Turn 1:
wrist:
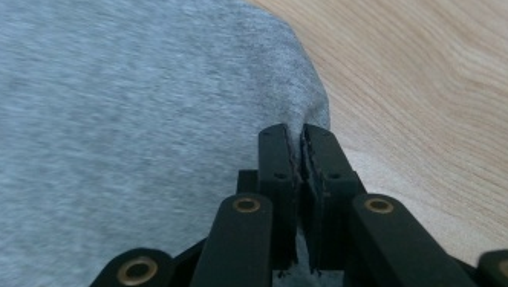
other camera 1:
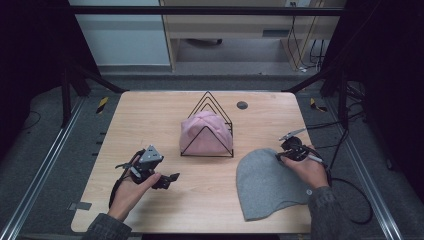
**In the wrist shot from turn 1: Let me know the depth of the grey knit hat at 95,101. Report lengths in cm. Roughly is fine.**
10 cm

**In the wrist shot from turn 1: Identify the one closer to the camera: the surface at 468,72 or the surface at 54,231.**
the surface at 54,231

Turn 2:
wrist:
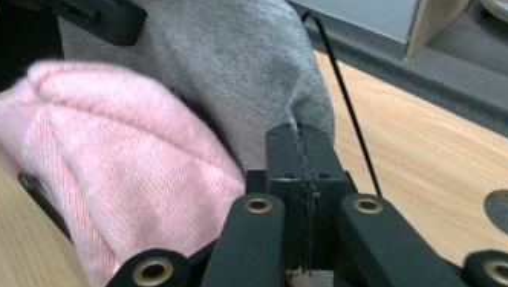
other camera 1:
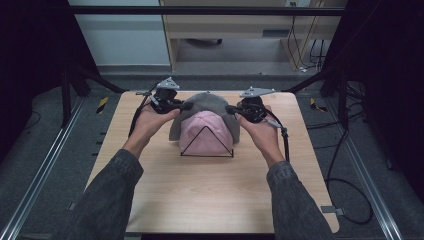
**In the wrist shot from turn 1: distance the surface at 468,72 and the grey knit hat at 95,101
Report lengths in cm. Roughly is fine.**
13 cm

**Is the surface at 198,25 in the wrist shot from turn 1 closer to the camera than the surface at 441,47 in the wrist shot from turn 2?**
yes

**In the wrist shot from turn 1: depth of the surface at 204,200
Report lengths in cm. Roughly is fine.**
10 cm

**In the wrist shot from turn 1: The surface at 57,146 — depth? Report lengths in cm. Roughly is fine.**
10 cm

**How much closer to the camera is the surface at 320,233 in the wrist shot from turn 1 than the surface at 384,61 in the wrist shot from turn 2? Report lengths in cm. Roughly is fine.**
130 cm

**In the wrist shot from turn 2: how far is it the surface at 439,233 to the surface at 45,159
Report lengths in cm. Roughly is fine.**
28 cm

